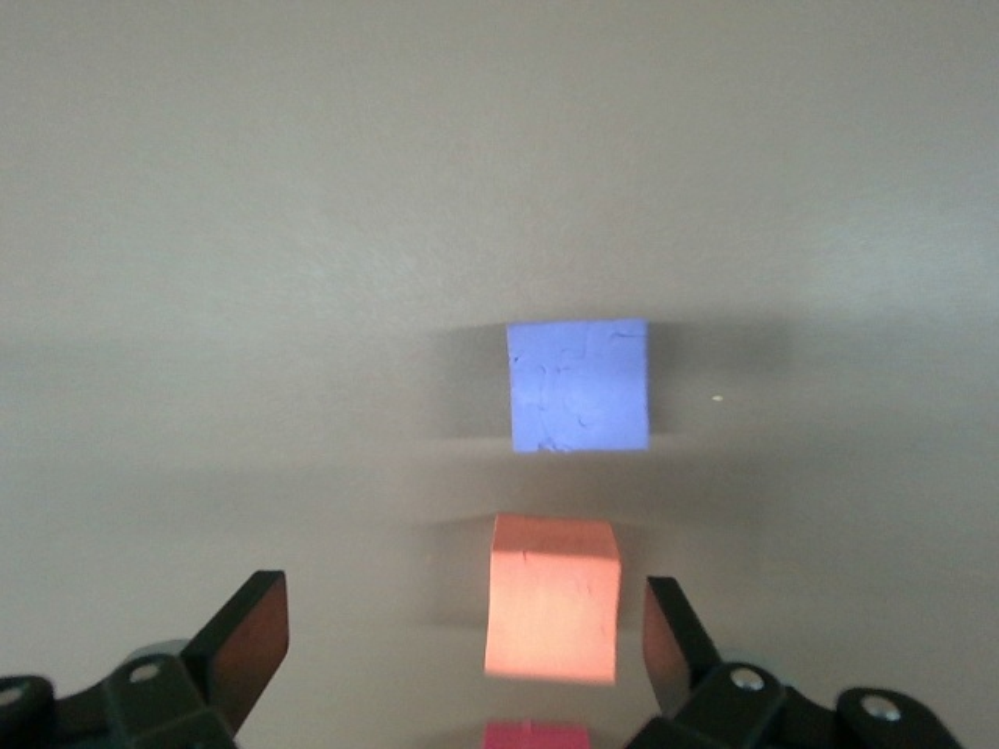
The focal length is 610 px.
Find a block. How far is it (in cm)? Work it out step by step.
Position in the image: (553, 565)
Endpoints: (548, 678), (558, 518)
Size in the image = sqrt((558 - 548)**2 + (678 - 518)**2) = 160 px
Actual size ~ 8.1 cm
Depth = focal length * actual size / size in the image = 610 * 8.1 / 160 = 30.9 cm
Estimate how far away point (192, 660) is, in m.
0.113
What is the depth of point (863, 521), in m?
0.334
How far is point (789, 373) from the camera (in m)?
0.326
